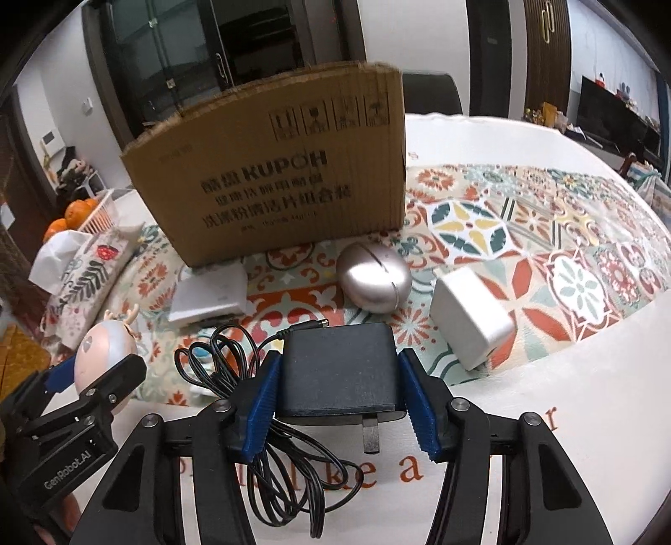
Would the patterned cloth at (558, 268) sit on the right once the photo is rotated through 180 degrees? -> no
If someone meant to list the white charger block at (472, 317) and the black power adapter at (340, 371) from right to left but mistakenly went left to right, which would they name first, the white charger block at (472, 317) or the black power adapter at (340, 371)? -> the black power adapter
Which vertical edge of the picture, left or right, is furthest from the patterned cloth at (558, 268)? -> left
